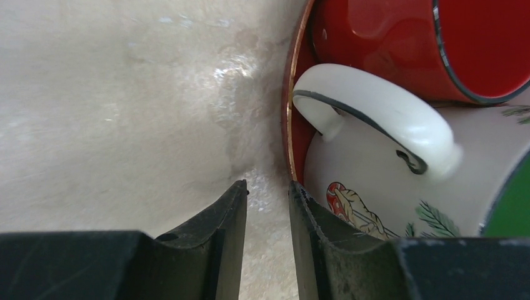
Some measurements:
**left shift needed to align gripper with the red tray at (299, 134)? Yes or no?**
no

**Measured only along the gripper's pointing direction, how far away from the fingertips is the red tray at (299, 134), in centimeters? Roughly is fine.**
Close to 4 centimeters.

